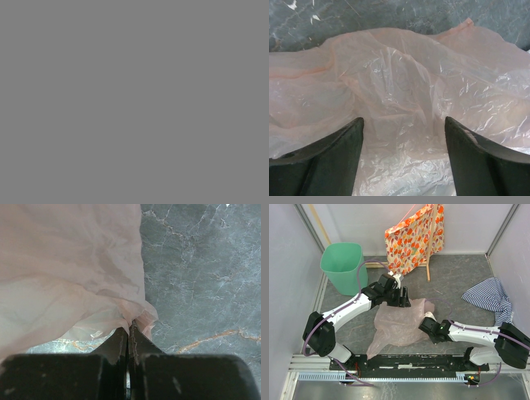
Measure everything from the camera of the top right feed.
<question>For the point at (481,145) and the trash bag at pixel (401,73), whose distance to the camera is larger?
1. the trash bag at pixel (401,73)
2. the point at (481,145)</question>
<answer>1</answer>
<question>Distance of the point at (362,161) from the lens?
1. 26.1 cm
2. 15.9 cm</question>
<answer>2</answer>
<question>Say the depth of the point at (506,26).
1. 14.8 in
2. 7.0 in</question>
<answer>1</answer>
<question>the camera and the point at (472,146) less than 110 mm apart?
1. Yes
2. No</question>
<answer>1</answer>
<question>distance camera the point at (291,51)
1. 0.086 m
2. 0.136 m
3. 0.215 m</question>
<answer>3</answer>
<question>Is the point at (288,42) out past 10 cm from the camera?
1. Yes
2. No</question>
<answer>1</answer>
